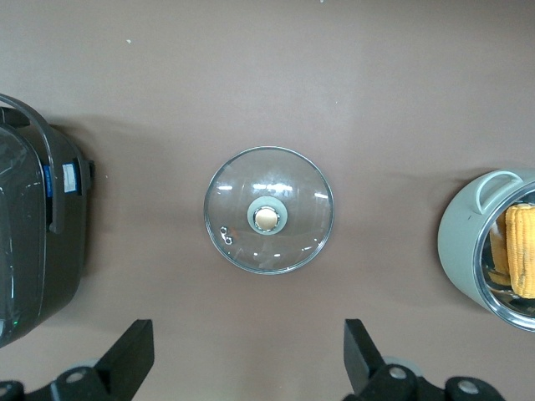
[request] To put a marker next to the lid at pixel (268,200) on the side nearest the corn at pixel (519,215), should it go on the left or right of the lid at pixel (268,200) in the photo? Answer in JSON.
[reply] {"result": "right"}
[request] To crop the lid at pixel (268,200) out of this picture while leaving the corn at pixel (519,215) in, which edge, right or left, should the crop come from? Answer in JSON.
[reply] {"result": "left"}
